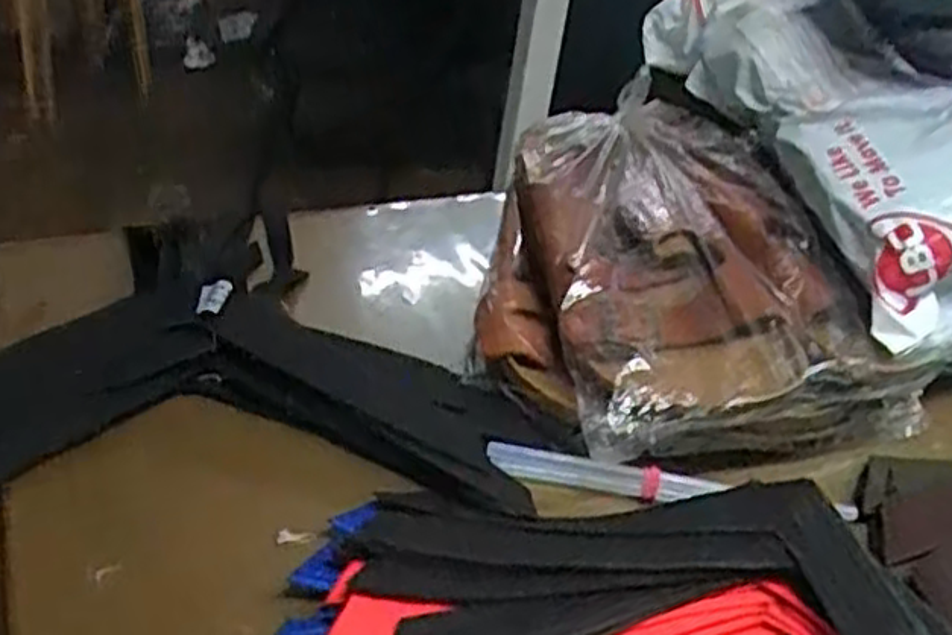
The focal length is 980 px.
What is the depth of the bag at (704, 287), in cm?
59.4
